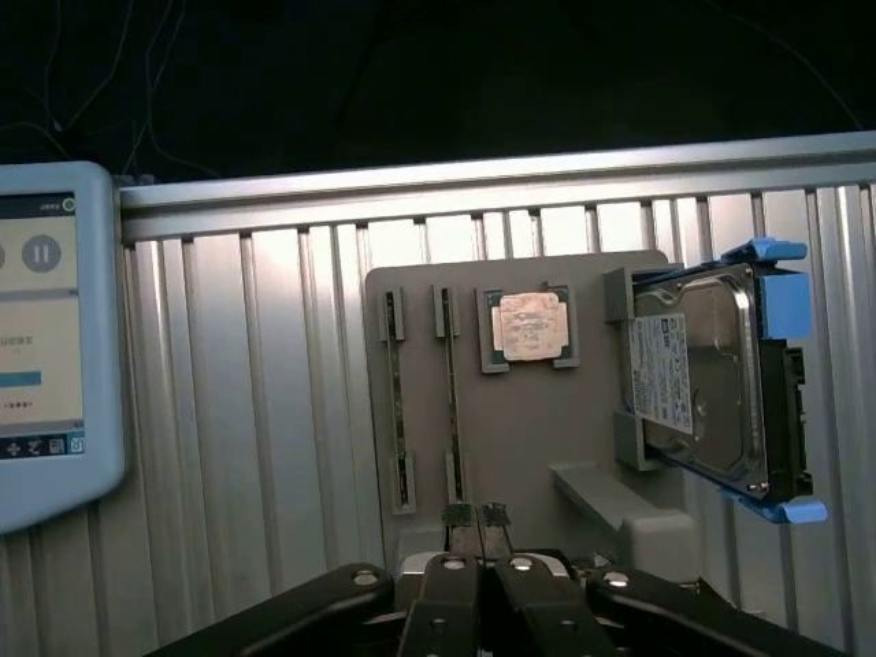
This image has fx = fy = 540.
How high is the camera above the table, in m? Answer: ~0.371 m.
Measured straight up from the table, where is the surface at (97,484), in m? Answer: ~0.039 m.
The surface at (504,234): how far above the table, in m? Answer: ~0.000 m.
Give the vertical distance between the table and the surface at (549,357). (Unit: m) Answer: ~0.015 m.
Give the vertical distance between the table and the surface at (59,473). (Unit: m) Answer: ~0.039 m.
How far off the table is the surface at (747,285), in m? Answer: ~0.151 m.
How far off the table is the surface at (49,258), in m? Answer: ~0.031 m.
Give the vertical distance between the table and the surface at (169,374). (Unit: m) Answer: ~0.000 m.
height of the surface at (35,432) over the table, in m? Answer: ~0.034 m.
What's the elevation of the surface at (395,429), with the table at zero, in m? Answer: ~0.024 m.
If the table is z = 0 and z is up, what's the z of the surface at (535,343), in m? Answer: ~0.022 m.
